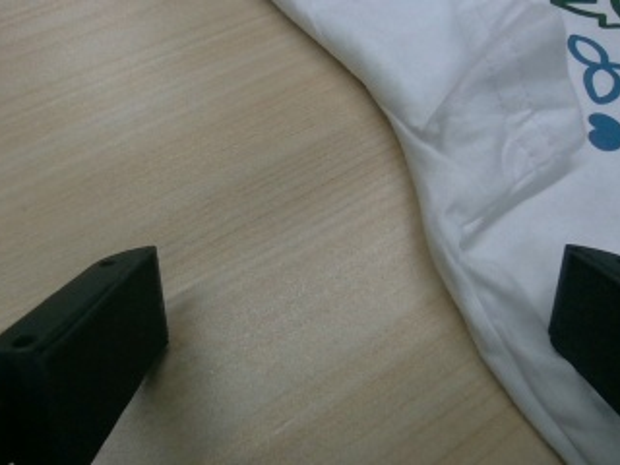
point (423, 382) range from camera (inches) = 3.6
point (217, 219) depth value (inches) = 4.5
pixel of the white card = not in view
shirt pixel = (514, 117)
